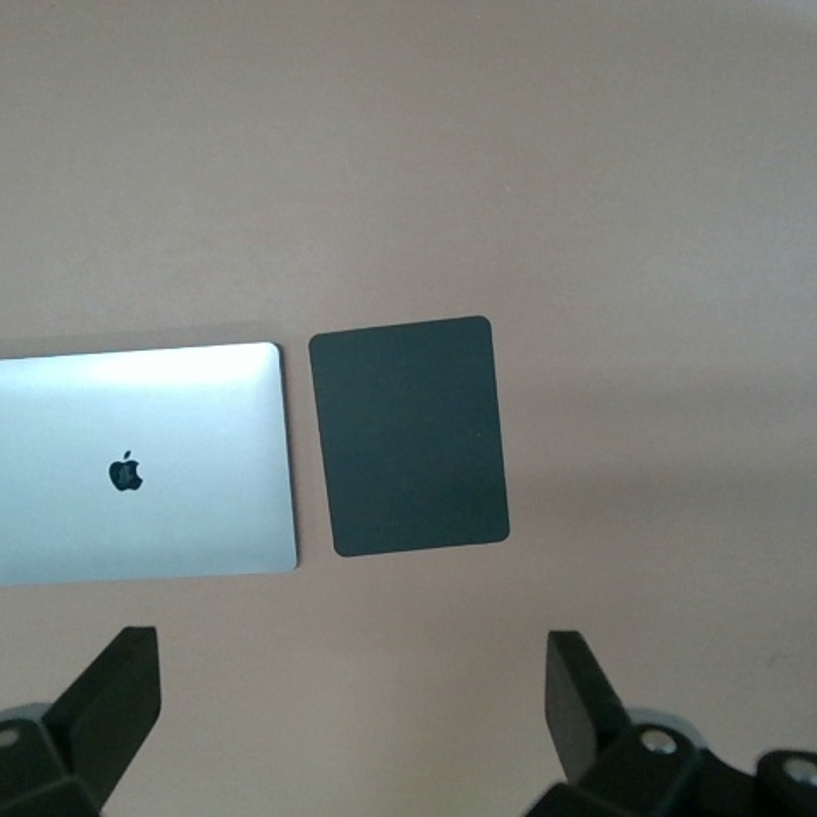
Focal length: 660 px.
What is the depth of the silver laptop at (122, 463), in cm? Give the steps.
Real span ~ 21.2 cm
Edges: (115, 352), (130, 578)
Apparent span = sqrt((130 - 115)**2 + (578 - 352)**2) = 226 px
Distance = focal length * real span / apparent span = 660 * 21.2 / 226 = 61.9 cm
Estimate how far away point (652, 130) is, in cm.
56.7
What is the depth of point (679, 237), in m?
0.578
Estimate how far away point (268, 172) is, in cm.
57.7
